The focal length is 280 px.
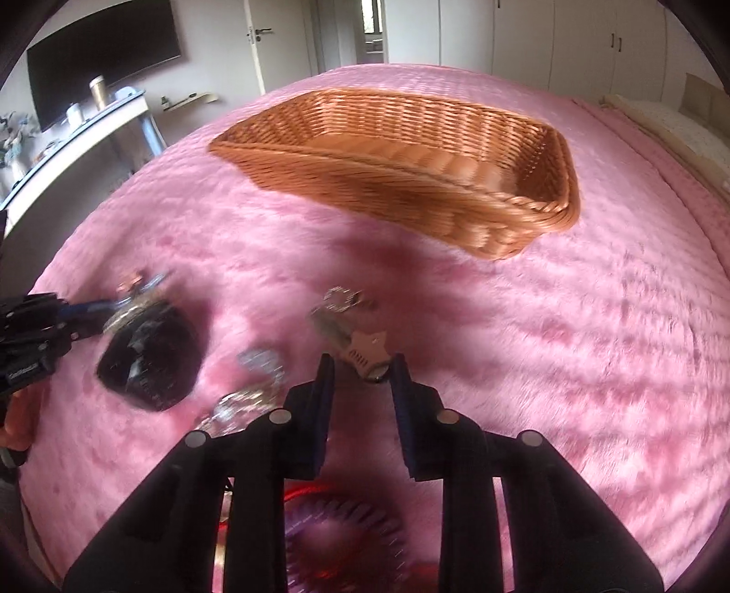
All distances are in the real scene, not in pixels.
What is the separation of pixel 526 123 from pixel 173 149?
599mm

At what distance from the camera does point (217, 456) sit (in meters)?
0.064

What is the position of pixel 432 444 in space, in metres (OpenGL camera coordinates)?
(0.019, -0.041, -0.070)

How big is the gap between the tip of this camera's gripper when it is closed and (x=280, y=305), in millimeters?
64

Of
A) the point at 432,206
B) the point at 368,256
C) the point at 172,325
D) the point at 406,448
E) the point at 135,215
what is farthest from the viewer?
the point at 135,215

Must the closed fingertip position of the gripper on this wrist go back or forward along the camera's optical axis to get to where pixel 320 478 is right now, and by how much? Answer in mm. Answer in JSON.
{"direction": "back", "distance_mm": 30}

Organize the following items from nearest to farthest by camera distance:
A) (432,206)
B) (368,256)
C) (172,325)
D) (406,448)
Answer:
(406,448) → (172,325) → (432,206) → (368,256)

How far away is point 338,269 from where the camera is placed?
0.560ft

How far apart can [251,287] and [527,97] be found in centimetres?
90.6

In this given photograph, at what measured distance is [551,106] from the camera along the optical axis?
0.529 metres

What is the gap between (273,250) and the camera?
18.6cm

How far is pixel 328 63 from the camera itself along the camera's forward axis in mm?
2742

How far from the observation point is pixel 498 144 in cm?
23.0

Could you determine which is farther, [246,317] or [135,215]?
[135,215]

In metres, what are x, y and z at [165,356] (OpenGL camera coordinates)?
(-0.096, -0.029, -0.110)

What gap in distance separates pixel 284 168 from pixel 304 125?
15.5cm

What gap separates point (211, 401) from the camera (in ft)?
0.399

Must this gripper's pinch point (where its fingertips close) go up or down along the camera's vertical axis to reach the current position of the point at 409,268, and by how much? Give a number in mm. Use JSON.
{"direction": "up", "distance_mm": 54}

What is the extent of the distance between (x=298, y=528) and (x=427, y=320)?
4.66 inches

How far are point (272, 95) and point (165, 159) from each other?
0.401 m

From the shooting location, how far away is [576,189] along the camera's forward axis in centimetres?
12.2

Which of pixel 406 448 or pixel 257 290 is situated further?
pixel 257 290

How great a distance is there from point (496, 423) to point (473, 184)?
4.41 inches

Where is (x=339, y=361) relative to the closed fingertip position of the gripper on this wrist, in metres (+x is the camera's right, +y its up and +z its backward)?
(-0.013, 0.005, -0.004)

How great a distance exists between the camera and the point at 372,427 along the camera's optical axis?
11.3cm

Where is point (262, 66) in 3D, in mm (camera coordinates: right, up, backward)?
(-791, 1797, -1535)

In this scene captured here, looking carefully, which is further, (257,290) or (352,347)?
(257,290)
